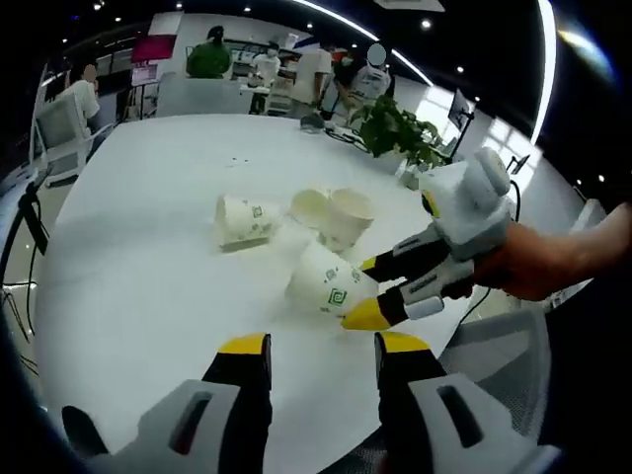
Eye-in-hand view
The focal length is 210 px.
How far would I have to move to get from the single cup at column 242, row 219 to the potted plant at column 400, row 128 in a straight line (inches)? Looks like 27.6 inches.
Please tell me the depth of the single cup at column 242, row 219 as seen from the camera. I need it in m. I'd estimate 0.258 meters.
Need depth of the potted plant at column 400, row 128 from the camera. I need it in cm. 67.8 centimeters.
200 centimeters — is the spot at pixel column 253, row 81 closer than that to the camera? no
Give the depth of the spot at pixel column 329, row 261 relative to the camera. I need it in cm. About 21.1 centimeters.
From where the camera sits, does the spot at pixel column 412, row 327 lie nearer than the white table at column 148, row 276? no
